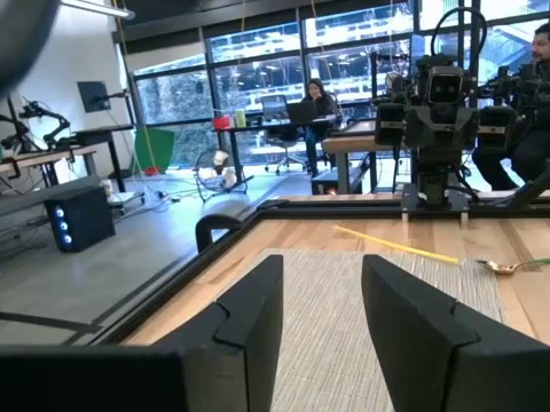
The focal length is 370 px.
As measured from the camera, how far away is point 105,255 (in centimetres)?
308.3

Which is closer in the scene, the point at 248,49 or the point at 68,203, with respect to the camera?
the point at 68,203

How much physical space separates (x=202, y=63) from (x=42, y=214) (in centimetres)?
290.8

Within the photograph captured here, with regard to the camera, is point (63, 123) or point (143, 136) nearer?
point (63, 123)

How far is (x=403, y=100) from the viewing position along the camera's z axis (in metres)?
0.61

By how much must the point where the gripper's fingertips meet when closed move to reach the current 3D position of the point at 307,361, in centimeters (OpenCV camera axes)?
(1.8, 13.5, 25.8)

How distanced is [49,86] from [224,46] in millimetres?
2188

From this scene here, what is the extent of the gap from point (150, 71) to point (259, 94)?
1.70 metres

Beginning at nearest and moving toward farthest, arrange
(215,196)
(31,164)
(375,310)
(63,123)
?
(375,310), (31,164), (63,123), (215,196)

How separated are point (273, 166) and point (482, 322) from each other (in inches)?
194.36

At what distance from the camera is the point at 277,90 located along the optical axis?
16.282 feet

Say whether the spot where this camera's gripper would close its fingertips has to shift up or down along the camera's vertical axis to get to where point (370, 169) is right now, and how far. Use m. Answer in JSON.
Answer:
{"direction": "up", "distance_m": 0.337}

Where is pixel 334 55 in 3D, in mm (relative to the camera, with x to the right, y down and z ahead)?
(741, -1884, 4620)

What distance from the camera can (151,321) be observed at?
18.85 inches

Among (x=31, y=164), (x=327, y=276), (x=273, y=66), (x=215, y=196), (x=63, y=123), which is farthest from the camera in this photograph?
(x=273, y=66)

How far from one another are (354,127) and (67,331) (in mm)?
2051

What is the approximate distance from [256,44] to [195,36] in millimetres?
900

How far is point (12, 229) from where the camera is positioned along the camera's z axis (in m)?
3.19

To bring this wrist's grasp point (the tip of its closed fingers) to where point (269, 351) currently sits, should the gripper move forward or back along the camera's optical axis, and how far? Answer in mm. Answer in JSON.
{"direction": "back", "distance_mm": 29}

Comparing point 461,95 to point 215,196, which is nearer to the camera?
point 461,95

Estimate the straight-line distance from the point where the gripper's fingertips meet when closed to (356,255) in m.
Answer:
0.50

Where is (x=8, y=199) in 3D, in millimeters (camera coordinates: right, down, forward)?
(-2112, -49, 3012)

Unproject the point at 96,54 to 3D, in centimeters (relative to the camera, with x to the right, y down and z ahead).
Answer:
(-222.9, -190.3, 473.6)

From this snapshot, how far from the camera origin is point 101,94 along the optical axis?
151.06 inches

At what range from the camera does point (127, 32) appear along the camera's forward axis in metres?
5.39

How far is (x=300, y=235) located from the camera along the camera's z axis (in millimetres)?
714

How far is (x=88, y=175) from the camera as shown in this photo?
3657mm
